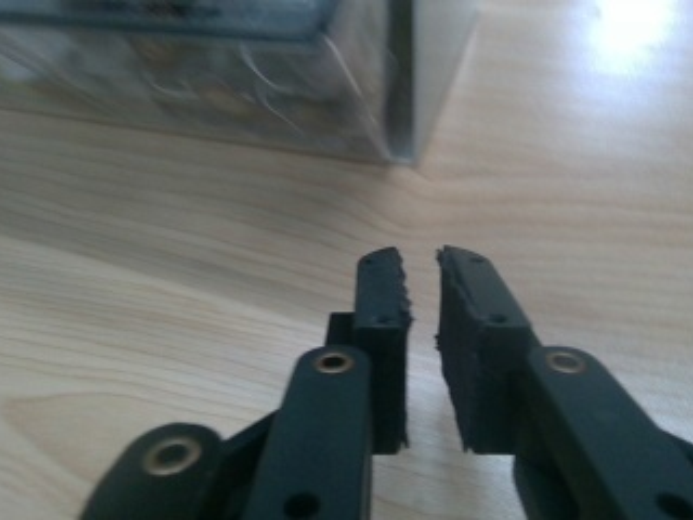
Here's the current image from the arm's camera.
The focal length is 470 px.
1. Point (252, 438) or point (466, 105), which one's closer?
That would be point (252, 438).
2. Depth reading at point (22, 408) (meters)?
0.151 meters or so.
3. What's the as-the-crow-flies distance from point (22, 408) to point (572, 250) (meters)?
Somewhere around 0.181 meters.
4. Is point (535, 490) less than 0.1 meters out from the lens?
yes
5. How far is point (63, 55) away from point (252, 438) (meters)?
About 0.160 meters apart.
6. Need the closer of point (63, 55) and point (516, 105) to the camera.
Point (63, 55) sits closer.
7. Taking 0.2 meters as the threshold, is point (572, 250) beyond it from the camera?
no
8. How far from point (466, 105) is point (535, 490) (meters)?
Close to 0.172 meters.
